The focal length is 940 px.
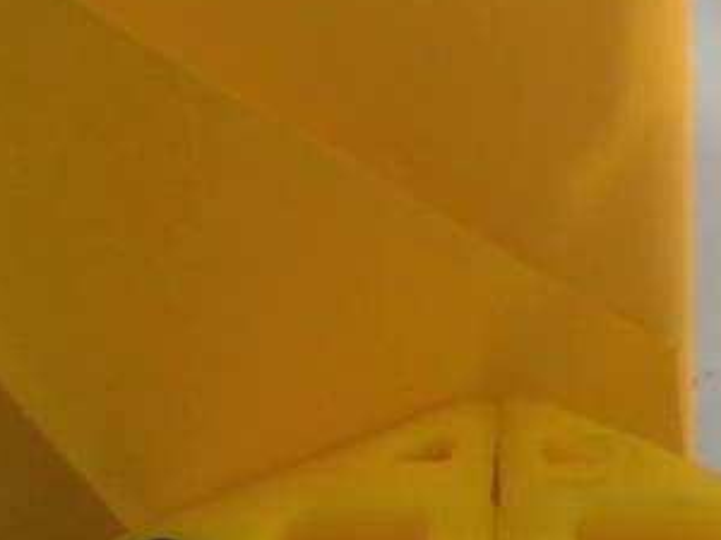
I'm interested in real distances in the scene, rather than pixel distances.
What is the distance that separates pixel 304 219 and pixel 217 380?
14mm

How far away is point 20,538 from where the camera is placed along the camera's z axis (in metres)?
0.071

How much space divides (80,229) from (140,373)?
1.2 cm

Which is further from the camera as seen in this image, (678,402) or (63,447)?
(678,402)

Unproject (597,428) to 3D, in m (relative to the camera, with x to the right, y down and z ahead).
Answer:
(0.021, 0.014, 0.084)

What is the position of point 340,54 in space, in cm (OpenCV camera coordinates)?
(-0.2, -1.7, 7.3)

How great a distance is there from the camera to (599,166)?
9.3 cm

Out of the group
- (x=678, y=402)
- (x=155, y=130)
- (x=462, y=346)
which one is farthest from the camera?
(x=678, y=402)

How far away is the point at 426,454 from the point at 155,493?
0.072 feet

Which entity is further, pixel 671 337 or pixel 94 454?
pixel 671 337

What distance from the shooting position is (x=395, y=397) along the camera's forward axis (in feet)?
0.280

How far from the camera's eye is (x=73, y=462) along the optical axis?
7.1 cm

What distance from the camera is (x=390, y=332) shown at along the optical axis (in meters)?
0.083

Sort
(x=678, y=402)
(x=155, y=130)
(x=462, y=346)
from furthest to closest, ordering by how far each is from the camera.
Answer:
1. (x=678, y=402)
2. (x=462, y=346)
3. (x=155, y=130)

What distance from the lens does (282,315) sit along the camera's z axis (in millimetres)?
77

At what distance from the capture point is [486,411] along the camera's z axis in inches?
3.46

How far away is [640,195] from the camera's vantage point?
9.8 cm

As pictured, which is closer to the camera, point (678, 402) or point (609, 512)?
point (609, 512)

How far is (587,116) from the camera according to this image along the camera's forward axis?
0.090 metres

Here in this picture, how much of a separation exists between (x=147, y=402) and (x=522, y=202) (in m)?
0.038

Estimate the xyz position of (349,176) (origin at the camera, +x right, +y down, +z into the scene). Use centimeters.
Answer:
(-0.1, -0.8, 7.6)

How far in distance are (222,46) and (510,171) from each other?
0.100ft
